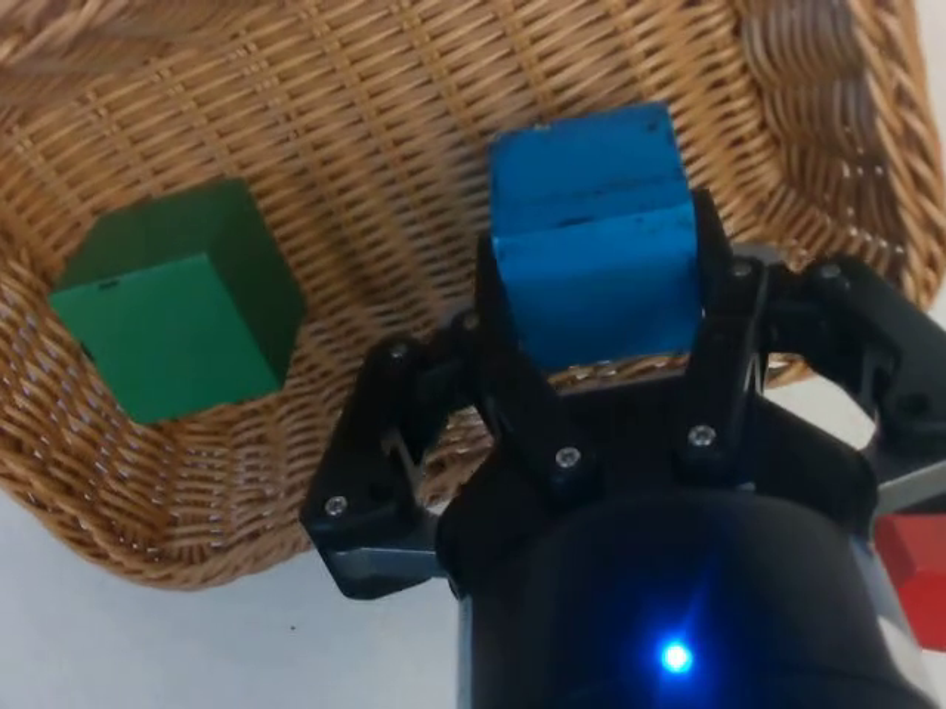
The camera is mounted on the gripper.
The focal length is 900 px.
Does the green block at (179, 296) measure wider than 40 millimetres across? Yes
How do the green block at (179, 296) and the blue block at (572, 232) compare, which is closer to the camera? blue block
